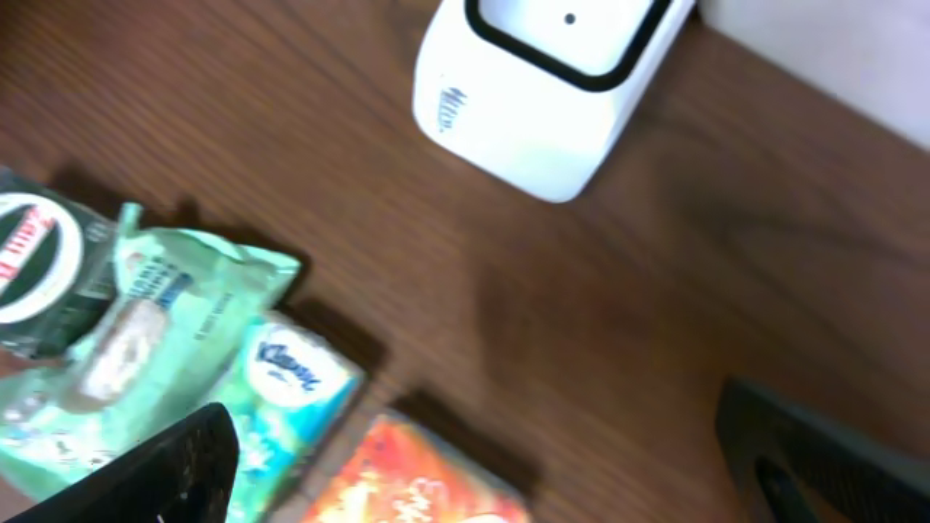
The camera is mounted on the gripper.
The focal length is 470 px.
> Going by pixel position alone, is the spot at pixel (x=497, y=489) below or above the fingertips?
below
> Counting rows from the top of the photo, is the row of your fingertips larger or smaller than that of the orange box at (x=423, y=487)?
smaller
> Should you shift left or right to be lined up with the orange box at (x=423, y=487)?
left
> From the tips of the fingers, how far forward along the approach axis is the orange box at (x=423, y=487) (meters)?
0.055 meters
